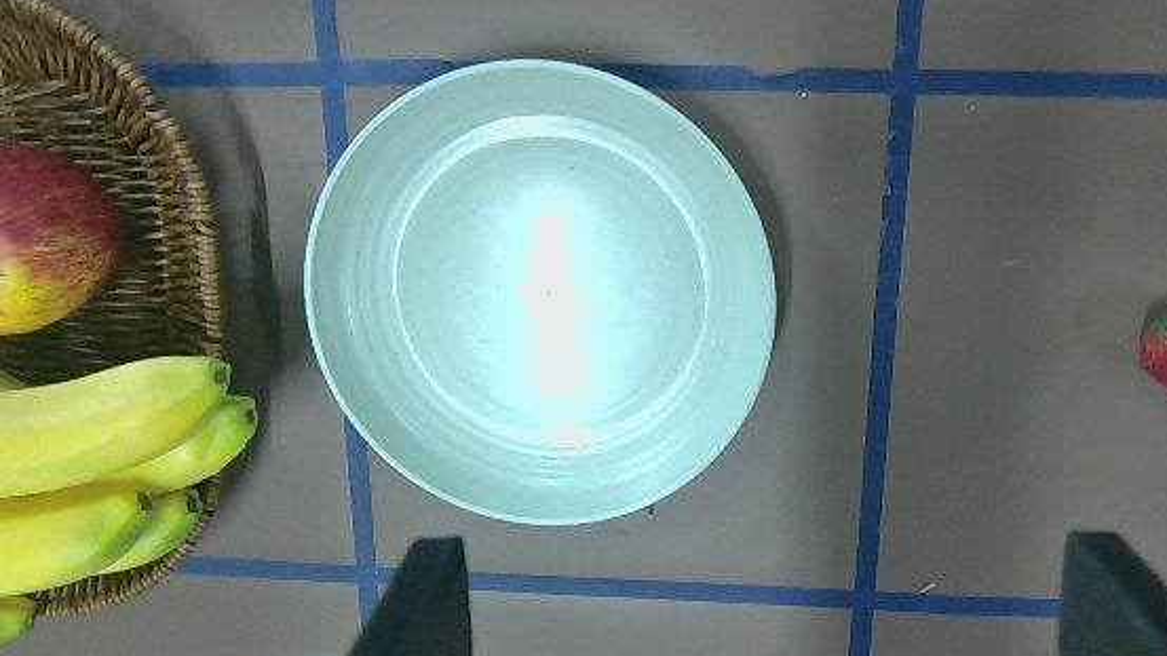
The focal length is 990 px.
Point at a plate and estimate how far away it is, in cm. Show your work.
Location: (541, 271)
Edge pixels: (370, 123), (710, 463)
Apparent span = √((710 − 370)² + (463 − 123)²) = 481 px
Real span ≈ 19.8 cm
Distance from the camera = focal length × real span ÷ apparent span = 990 × 19.8 ÷ 481 = 40.8 cm
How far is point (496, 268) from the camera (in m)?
0.426
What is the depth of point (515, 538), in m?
0.469
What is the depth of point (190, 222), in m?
0.403
